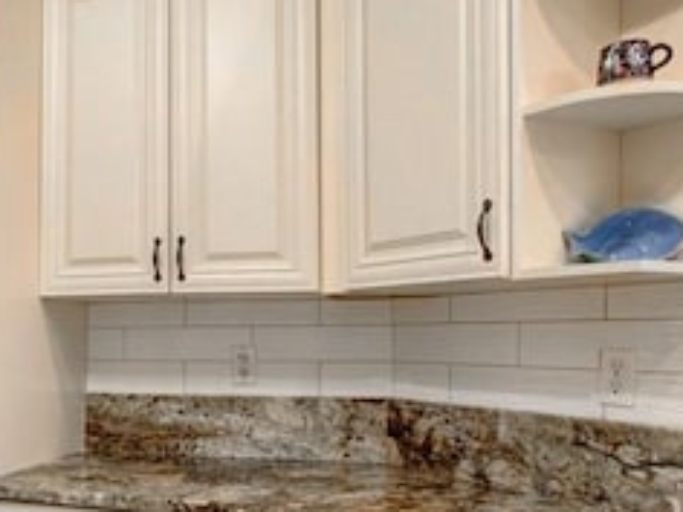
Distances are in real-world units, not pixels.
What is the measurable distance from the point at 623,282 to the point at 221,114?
1056 millimetres

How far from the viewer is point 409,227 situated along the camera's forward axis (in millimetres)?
1870

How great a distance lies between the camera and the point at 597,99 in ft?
5.31

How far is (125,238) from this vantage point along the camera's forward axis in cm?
212

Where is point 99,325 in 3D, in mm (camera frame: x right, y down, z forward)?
(-801, 227, 2430)

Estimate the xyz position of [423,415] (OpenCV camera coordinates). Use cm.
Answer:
(20, 45, 224)

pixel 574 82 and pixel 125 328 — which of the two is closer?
pixel 574 82

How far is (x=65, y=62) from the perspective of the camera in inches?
86.6

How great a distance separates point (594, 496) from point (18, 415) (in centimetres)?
142

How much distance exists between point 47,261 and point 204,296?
0.47 meters

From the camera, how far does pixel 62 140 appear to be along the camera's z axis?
2173 mm

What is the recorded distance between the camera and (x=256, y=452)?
2.32m

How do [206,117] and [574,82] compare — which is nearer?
[574,82]

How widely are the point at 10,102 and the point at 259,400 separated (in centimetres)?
114

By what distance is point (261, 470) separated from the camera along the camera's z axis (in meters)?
2.14

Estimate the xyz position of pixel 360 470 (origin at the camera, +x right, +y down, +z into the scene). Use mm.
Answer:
(36, 606, 2202)

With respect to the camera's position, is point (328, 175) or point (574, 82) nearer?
point (574, 82)

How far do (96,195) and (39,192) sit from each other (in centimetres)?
18

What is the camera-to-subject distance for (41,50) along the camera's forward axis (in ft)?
7.24

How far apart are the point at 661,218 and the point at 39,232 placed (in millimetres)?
1529

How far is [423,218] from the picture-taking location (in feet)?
6.03
